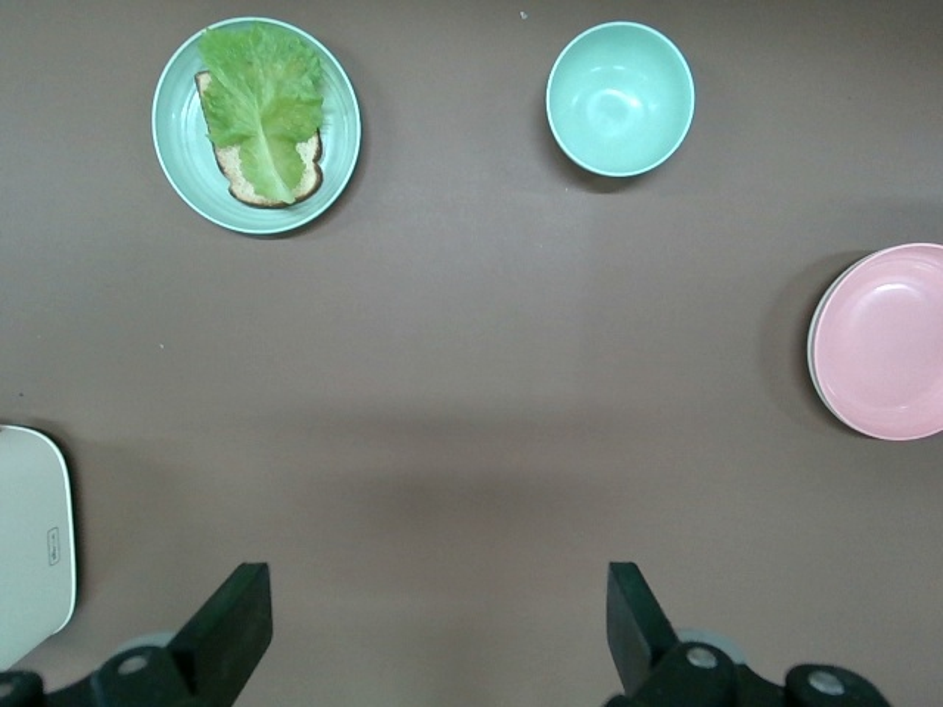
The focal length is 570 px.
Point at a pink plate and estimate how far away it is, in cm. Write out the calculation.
Position in the image: (884, 343)
Edges: (874, 252), (874, 436)
Span in pixels = 436 - 252 = 184 px
True span ~ 18.6 cm
Depth = focal length * true span / span in pixels = 570 * 18.6 / 184 = 57.6 cm
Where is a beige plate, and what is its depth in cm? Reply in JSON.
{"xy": [814, 370], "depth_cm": 57.2}
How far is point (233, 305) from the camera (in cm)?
58.8
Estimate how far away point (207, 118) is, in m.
0.543
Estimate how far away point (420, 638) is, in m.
0.630
